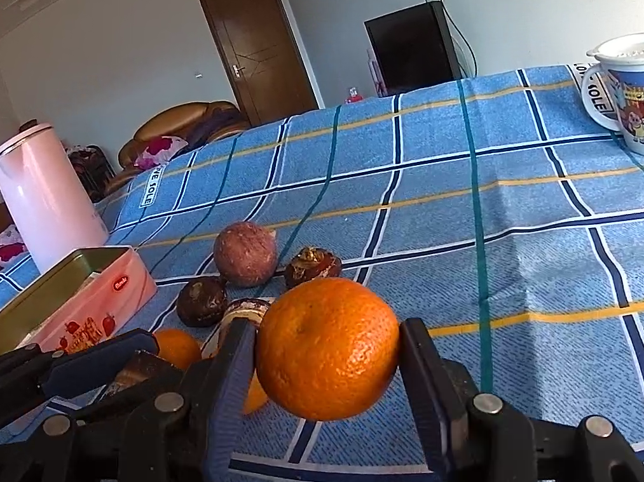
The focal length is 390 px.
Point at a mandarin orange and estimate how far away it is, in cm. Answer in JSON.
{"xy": [328, 348], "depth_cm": 10.1}
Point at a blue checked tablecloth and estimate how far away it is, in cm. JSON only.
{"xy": [606, 298], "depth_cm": 15.8}
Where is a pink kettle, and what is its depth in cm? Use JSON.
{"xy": [44, 199], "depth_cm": 45.5}
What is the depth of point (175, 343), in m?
0.207
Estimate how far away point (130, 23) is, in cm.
355.6
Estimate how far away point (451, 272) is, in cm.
22.2
